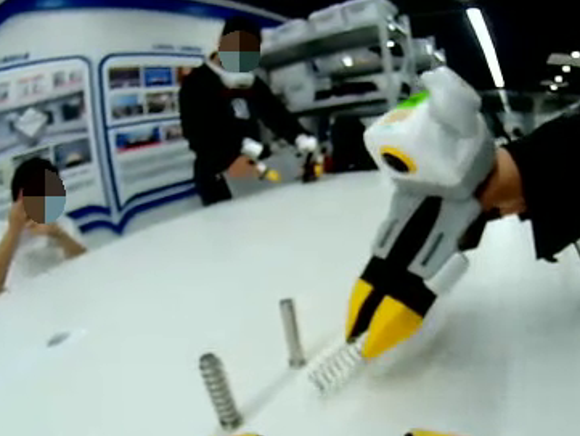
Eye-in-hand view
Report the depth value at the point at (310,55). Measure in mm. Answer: 2895 millimetres
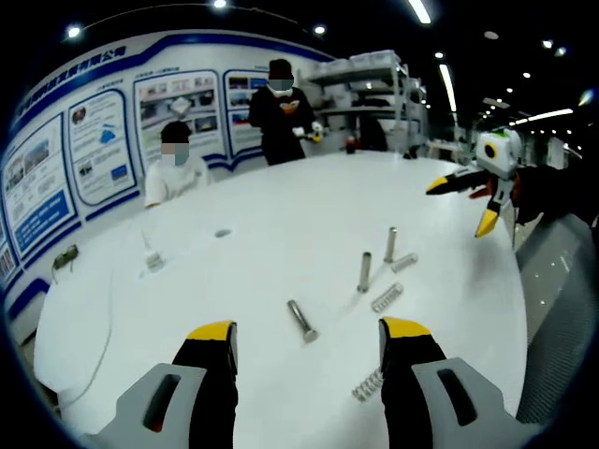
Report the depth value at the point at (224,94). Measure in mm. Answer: 1705 millimetres
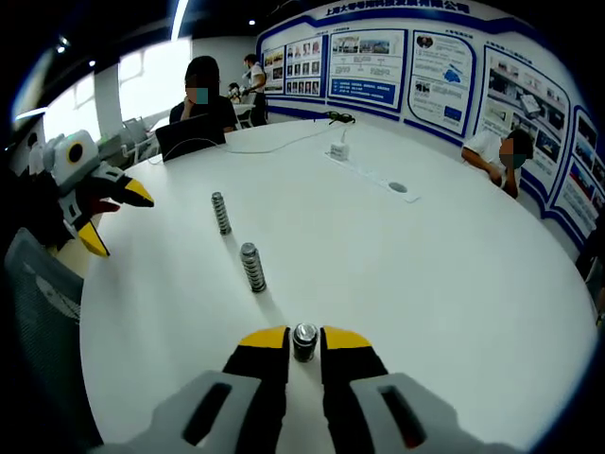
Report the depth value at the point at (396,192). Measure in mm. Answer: 349 millimetres
